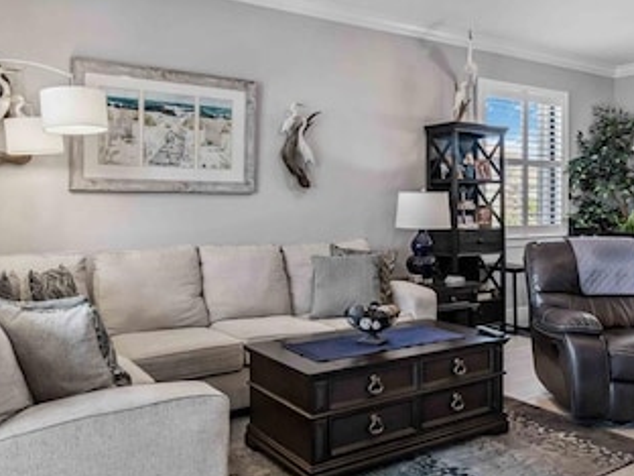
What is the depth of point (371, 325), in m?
3.15
